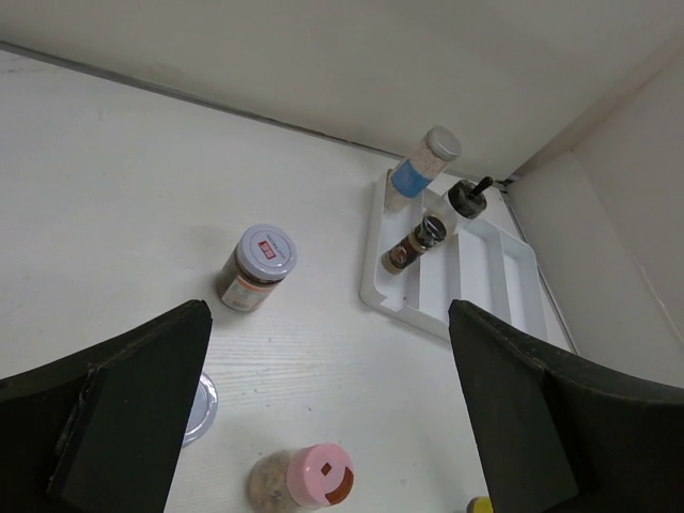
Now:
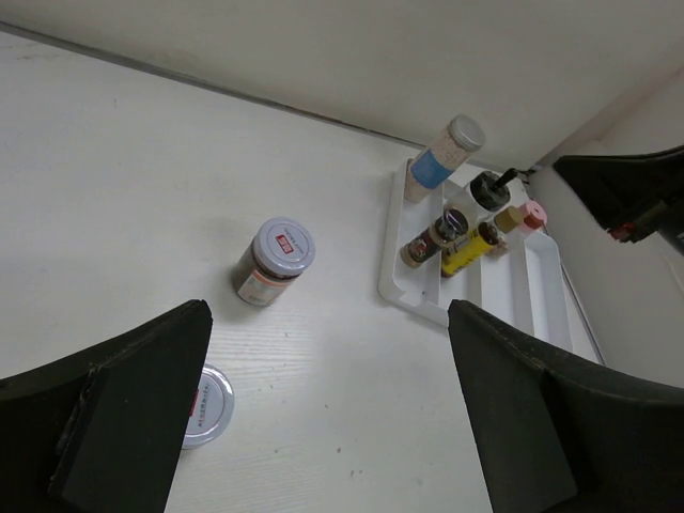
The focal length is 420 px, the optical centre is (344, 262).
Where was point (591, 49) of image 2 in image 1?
[559, 65]
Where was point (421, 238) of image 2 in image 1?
[401, 245]
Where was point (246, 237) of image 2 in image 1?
[229, 244]
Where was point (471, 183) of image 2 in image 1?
[449, 191]
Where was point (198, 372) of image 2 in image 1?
on the gripper
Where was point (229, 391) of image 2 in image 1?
[213, 395]
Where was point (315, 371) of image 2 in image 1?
[299, 375]
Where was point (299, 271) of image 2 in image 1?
[282, 276]
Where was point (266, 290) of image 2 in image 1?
[250, 295]
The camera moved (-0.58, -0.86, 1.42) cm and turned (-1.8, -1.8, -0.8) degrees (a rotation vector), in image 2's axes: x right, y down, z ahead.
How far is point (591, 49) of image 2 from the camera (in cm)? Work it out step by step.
Match in image 1: (559, 65)
Lens distortion: small
Without the rotation = (559, 65) rotated by (1.8, 1.8, 0.8) degrees = (582, 48)
Shift in x = 582 − 591 = -9 px, too small to triangulate
Depth ≈ 68.3 cm
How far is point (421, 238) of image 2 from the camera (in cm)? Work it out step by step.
Match in image 1: (401, 245)
Lens distortion: small
Without the rotation = (401, 245) rotated by (1.8, 1.8, 0.8) degrees = (415, 233)
Shift in x = 415 − 421 = -6 px, too small to triangulate
Depth ≈ 58.8 cm
